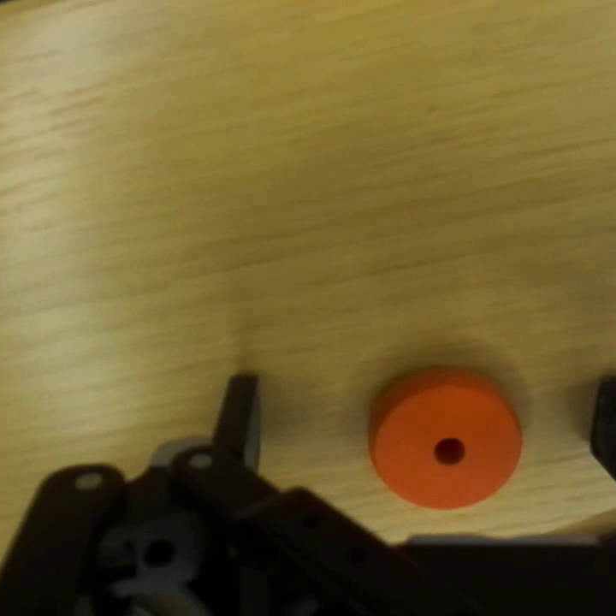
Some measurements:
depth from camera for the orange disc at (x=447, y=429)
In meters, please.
0.150 meters
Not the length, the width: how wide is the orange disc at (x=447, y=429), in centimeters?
3.6 centimeters
